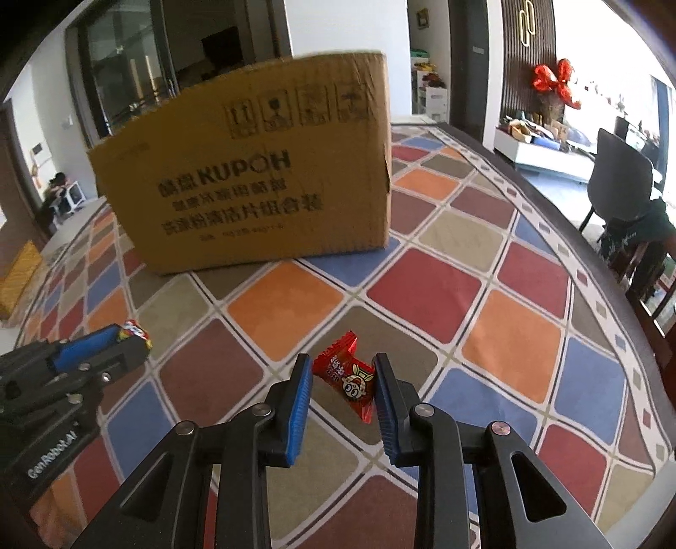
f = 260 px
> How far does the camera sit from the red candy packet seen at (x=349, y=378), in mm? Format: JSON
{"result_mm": 105}
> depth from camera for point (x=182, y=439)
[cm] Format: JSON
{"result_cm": 5.7}
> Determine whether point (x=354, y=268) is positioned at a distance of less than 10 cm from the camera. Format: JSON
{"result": false}
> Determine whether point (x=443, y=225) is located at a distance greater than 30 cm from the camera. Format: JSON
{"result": false}
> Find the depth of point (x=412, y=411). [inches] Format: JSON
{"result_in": 2.9}
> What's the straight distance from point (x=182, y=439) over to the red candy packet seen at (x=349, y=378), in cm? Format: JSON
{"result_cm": 7.0}
